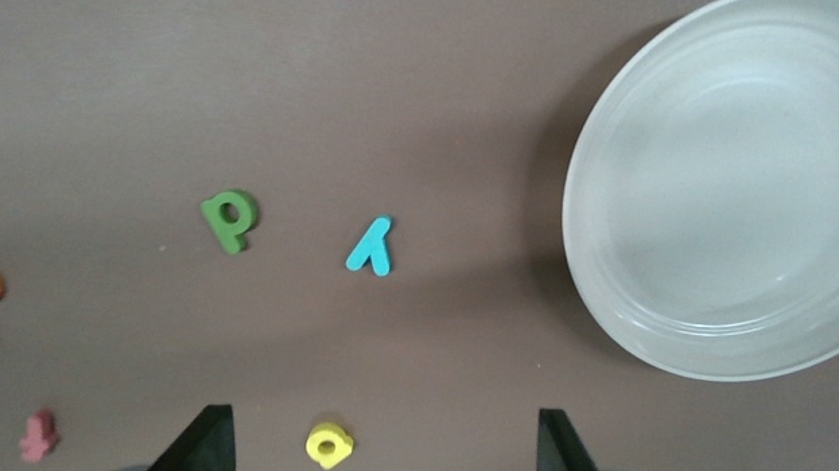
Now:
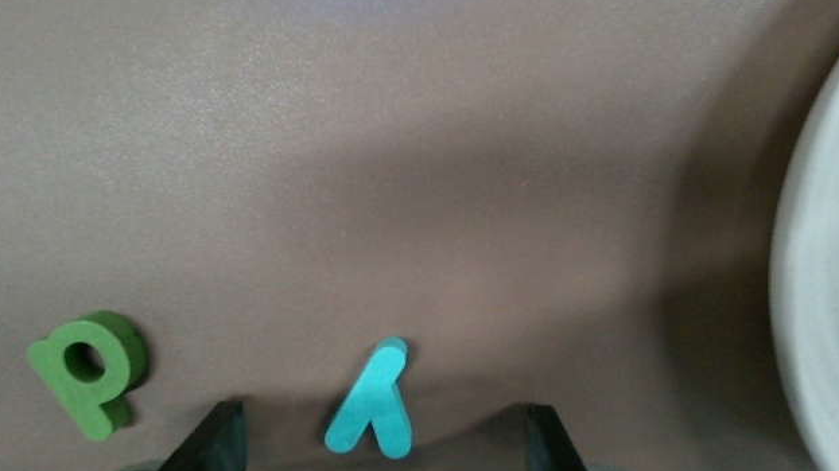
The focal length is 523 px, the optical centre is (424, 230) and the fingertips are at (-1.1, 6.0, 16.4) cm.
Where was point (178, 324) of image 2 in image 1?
[275, 198]
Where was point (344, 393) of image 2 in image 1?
[357, 239]
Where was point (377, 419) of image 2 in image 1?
[373, 254]
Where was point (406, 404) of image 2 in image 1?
[388, 249]
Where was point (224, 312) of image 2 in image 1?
[299, 194]
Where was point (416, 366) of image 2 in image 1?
[395, 230]
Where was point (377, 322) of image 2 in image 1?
[377, 205]
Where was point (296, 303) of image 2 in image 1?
[337, 192]
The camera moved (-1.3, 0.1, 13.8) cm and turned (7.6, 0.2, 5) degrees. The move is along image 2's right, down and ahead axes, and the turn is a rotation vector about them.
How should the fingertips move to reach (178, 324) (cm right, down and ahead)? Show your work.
Match in image 1: (275, 198)
Lens distortion: small
Without the rotation = (275, 198) rotated by (-7.6, -0.2, -5) degrees = (273, 281)
Shift in x = 273 - 178 = 95 px
Pixels from centre = 273 - 424 = -151 px
Depth = (focal length * move right - pixels from centre * move ahead) / shift = (523 * (-1.3) - (-151) * 13.8) / 95 = (-679.9 - (-2083.8)) / 95 = 1403.9 / 95 = 14.8 cm
Right of the camera = (x - centre x) * depth / focal length = (178 - 424) * 14.8 / 523 = -7.0 cm
Down from the camera = (y - centre y) * depth / focal length = (324 - 230) * 14.8 / 523 = 2.7 cm
Offset = (right, down, depth) - fingertips = (-7.0, 2.7, 14.8) - (-1.1, 6.0, 16.4) = (-5.9, -3.3, -1.6) cm
Between the fingers? no
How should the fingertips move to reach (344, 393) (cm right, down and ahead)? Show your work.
Match in image 1: (357, 239)
Lens distortion: small
Without the rotation = (357, 239) rotated by (-7.6, -0.2, -5) degrees = (358, 315)
Shift in y = 315 - 393 = -78 px
Pixels from centre = 315 - 230 = 85 px
Depth = (focal length * move down - pixels from centre * move ahead) / shift = (523 * 0.1 - 85 * 13.8) / (-78) = (52.3 - 1173) / (-78) = -1120.7 / (-78) = 14.4 cm
Right of the camera = (x - centre x) * depth / focal length = (344 - 424) * 14.4 / 523 = -2.2 cm
Down from the camera = (y - centre y) * depth / focal length = (393 - 230) * 14.4 / 523 = 4.5 cm
Offset = (right, down, depth) - fingertips = (-2.2, 4.5, 14.4) - (-1.1, 6.0, 16.4) = (-1.1, -1.5, -2.0) cm
Between the fingers? maybe
